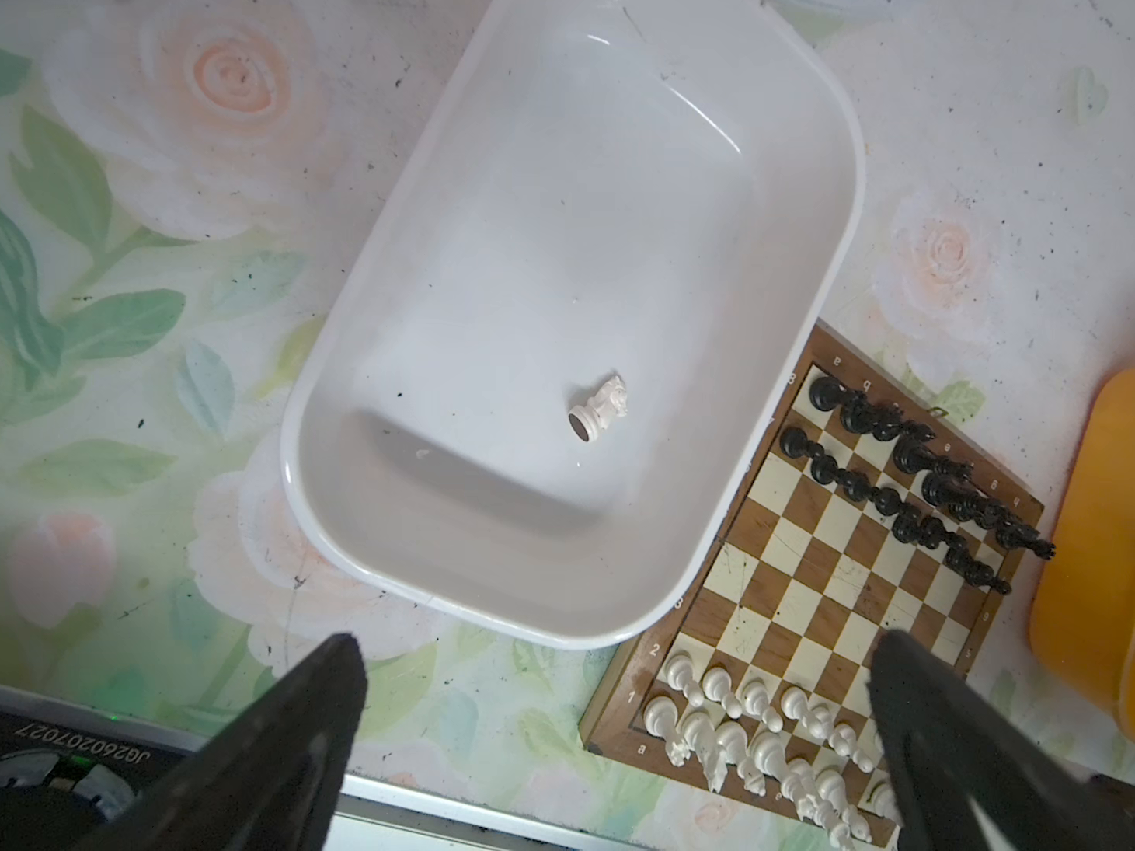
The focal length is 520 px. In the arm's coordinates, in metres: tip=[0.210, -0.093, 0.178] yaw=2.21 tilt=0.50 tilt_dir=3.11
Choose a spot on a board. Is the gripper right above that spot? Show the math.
Board: at (807, 584)
Going straight down, the gripper lands at: (502, 454)
Gap right in the picture ≈ 0.170 m
Gap up in the picture ≈ -0.081 m
Picture right, in the arm's axes = (cos(yaw), sin(yaw)) = (cos(2.21), sin(2.21)) = (-0.597, 0.803)
Picture up, in the arm's axes = (-sin(yaw), cos(yaw)) = (-0.803, -0.597)
Move = gap right · picture right + gap up · picture up = 0.170 · (-0.597, 0.803) + (-0.081) · (-0.803, -0.597) = (-0.036, 0.185) m
Goal = tip + move = (0.210, -0.093) + (-0.036, 0.185) = (0.174, 0.092) m
Distance to move = √((-0.036)² + 0.185²) = 0.188 m
Lined up (within 0.02 m)? 0.188 ≥ 0.02, so no
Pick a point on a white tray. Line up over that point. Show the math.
White tray: at (616, 221)
Going straight down, the gripper lands at: (502, 454)
Gap right in the picture ≈ 0.056 m
Gap up in the picture ≈ 0.105 m
Picture right, in the arm's axes = (cos(yaw), sin(yaw)) = (cos(2.21), sin(2.21)) = (-0.597, 0.803)
Picture up, in the arm's axes = (-sin(yaw), cos(yaw)) = (-0.803, -0.597)
Move = gap right · picture right + gap up · picture up = 0.056 · (-0.597, 0.803) + 0.105 · (-0.803, -0.597) = (-0.118, -0.018) m
Goal = tip + move = (0.210, -0.093) + (-0.118, -0.018) = (0.092, -0.111) m
Distance to move = √((-0.118)² + (-0.018)²) = 0.119 m
Already lined up (within 0.02 m)? 0.119 ≥ 0.02, so no
